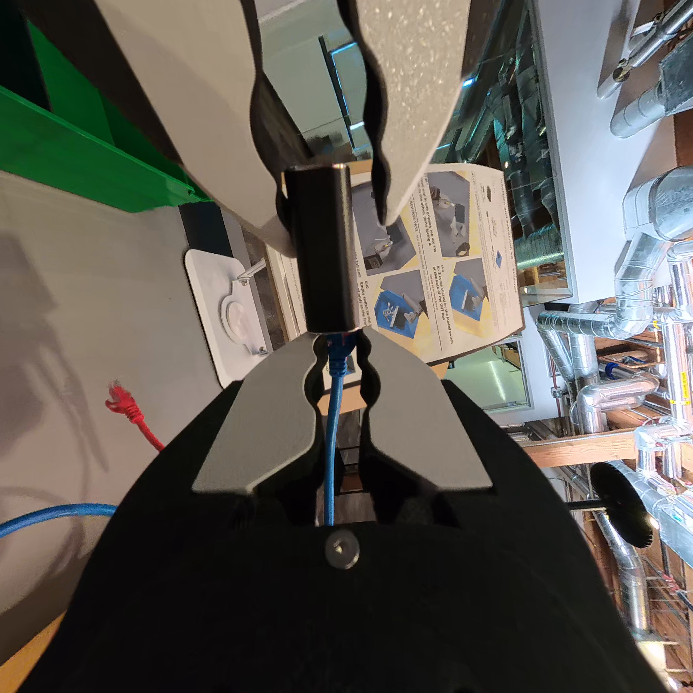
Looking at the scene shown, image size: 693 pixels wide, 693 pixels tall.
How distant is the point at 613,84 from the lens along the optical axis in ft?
6.63

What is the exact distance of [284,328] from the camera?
39.4cm

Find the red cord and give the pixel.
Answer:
(127, 405)

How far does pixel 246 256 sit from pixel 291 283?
26.1 cm

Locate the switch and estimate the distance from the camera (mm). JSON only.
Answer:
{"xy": [324, 255], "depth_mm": 101}

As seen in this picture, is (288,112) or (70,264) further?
(288,112)

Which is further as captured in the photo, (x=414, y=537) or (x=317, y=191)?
(x=317, y=191)

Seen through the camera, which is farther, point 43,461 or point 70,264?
point 70,264

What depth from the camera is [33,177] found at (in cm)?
24.7

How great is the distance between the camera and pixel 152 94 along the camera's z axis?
6.6 centimetres

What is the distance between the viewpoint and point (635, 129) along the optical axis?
2.06 m

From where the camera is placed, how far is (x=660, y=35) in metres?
1.66

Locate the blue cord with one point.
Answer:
(332, 431)

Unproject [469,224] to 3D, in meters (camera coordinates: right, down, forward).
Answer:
(0.192, -0.190, 0.453)

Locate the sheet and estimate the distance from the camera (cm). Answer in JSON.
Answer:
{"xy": [450, 262], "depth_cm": 44.0}

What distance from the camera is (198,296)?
42.4cm

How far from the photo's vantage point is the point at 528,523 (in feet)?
0.19

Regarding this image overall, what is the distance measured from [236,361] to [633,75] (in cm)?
342.0

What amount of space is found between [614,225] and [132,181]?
315.6 cm

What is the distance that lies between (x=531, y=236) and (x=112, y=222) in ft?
14.83

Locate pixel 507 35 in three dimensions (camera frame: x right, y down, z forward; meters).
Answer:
(1.883, -3.629, 3.398)
